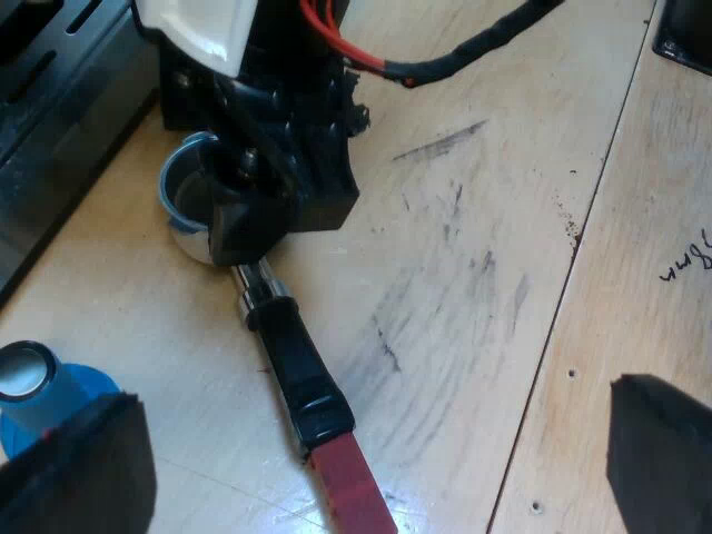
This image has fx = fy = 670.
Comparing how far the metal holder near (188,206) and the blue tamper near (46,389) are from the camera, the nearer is the blue tamper.
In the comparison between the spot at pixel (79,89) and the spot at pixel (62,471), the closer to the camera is the spot at pixel (62,471).
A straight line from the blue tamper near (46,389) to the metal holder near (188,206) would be 0.121 meters long.
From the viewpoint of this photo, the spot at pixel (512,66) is 0.441 meters away.
